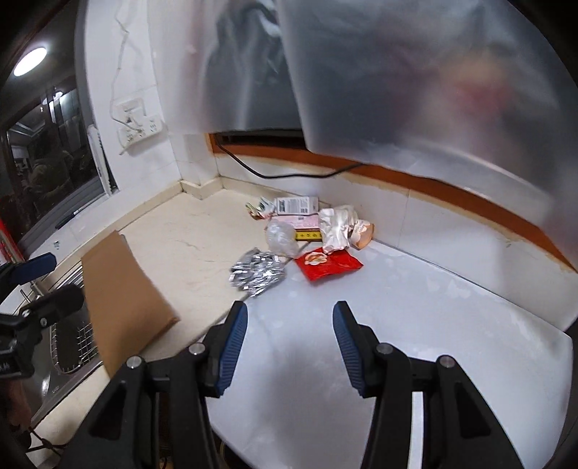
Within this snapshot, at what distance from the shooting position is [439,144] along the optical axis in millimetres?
178

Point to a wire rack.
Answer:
(87,341)

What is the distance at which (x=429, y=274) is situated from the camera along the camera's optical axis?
31.4 cm

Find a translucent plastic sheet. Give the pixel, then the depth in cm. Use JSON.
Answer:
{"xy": [416, 90], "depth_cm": 15.6}

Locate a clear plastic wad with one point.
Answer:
[282,237]

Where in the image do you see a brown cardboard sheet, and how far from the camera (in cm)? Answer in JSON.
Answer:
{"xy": [126, 299], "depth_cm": 32.7}

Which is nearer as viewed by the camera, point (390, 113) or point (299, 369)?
point (390, 113)

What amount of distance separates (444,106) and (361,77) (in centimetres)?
9.4

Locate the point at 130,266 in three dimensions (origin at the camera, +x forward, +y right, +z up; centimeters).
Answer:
(40.2, -35.7, -4.3)

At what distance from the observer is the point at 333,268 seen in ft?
1.056

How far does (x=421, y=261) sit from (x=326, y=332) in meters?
0.212

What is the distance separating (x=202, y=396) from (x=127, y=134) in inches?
28.03

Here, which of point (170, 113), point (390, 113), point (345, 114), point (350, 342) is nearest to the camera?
point (350, 342)

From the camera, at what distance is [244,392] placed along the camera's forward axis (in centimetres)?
21.5

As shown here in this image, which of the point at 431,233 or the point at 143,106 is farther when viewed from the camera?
the point at 143,106

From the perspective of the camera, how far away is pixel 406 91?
0.162m

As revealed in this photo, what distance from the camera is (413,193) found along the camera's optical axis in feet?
0.956

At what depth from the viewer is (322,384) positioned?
0.215 metres

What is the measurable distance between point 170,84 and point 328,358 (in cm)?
66.9

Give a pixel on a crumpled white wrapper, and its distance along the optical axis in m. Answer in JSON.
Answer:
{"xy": [339, 227], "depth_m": 0.353}

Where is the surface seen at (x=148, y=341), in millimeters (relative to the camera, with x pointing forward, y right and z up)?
(258, -210, -139)

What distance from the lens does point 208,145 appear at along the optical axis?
57.3 centimetres

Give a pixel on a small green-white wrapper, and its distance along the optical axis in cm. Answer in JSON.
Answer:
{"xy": [259, 208], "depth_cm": 51.6}
